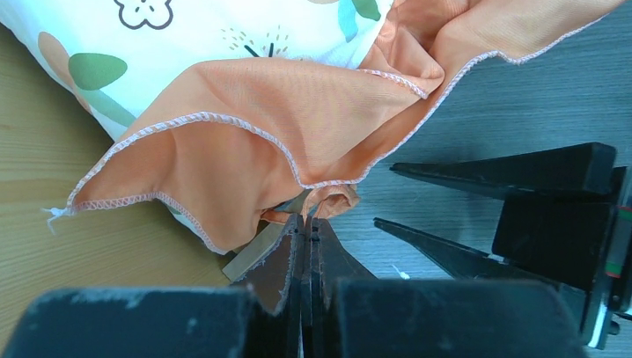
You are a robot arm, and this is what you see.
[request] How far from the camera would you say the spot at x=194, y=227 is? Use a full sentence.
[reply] The range from the camera to the spot at x=194, y=227 is 19.0 centimetres.
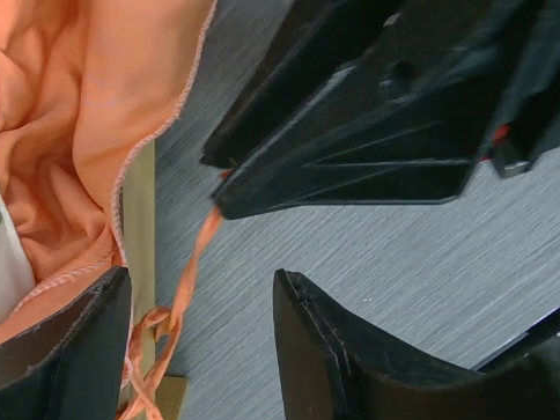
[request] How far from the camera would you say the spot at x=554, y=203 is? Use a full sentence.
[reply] The range from the camera to the spot at x=554, y=203 is 30.4 centimetres.
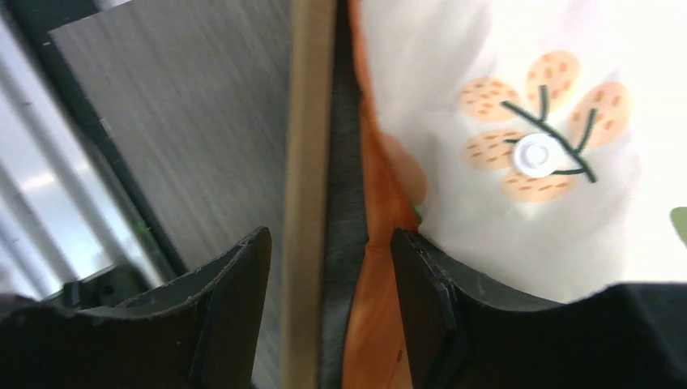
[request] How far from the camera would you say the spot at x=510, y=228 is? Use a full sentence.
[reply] The range from the camera to the spot at x=510, y=228 is 13.5 centimetres.
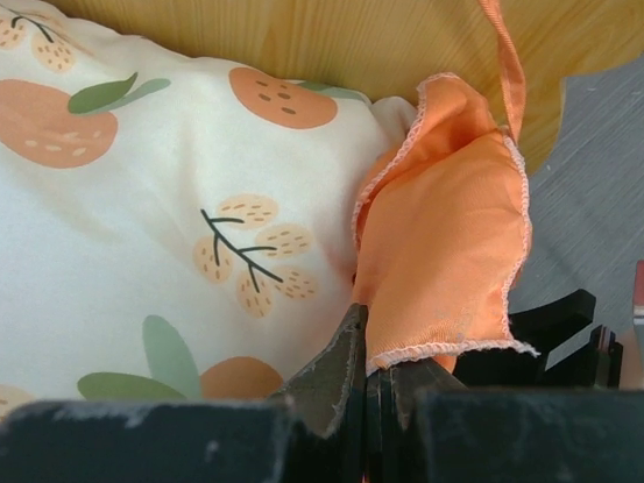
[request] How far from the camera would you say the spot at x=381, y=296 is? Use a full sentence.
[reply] The range from the camera to the spot at x=381, y=296 is 12.4 centimetres.
